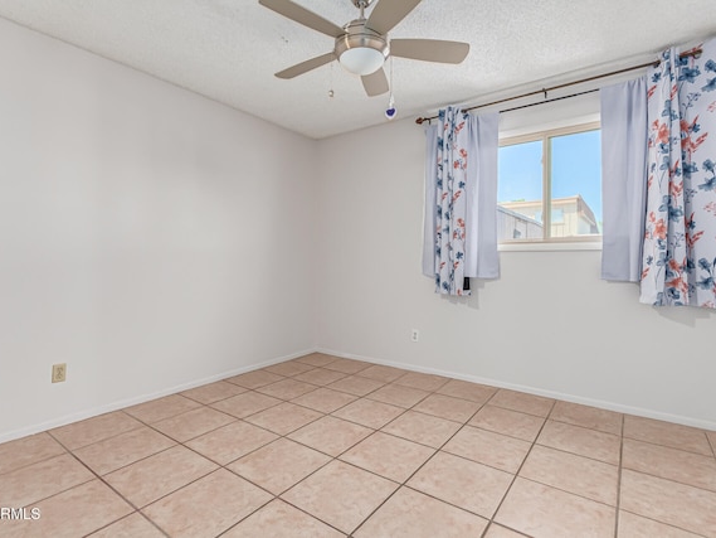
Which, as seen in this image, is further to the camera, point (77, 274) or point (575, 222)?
point (575, 222)

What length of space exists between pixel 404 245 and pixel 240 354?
188cm

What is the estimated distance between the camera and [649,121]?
2484mm

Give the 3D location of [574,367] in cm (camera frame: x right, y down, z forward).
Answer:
(162, 73, 286)

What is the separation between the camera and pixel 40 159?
2.30 metres

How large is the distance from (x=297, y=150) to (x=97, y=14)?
2.17 meters

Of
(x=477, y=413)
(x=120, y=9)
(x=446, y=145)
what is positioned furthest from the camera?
(x=446, y=145)

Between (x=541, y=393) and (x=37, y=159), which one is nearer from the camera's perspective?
(x=37, y=159)

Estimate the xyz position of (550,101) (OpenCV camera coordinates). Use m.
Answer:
(1.48, -1.29, 2.93)

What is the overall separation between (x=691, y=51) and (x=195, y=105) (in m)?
3.48

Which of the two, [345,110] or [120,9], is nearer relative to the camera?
[120,9]

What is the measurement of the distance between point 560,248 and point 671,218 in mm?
678

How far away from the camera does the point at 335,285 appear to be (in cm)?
424

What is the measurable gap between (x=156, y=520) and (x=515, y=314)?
8.87 ft

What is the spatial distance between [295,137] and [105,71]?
186 centimetres

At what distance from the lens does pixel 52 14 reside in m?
2.14

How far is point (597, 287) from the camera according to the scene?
9.06 feet

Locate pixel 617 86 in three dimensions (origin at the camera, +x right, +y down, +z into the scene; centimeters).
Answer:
(178, -125, 262)

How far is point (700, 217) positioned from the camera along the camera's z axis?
234 cm

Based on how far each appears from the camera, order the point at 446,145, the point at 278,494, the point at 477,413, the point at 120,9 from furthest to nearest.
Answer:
the point at 446,145 → the point at 477,413 → the point at 120,9 → the point at 278,494

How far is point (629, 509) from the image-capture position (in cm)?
164

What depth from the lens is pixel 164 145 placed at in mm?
2931

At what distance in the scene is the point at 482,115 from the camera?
3.21m
